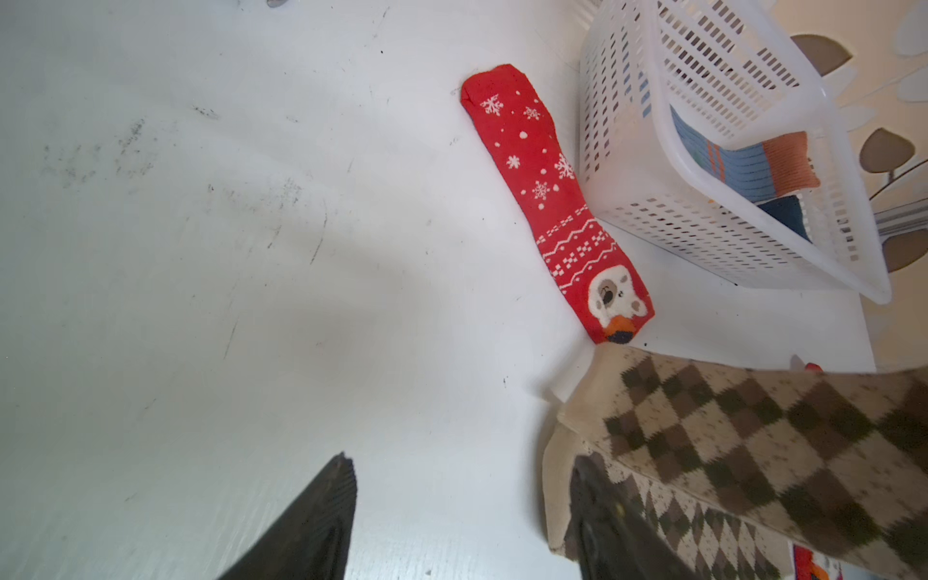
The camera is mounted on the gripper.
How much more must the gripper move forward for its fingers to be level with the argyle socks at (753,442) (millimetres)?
about 40 millimetres

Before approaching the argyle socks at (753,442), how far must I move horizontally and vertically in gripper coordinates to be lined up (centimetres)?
right by 13.4 centimetres, down by 3.8 centimetres

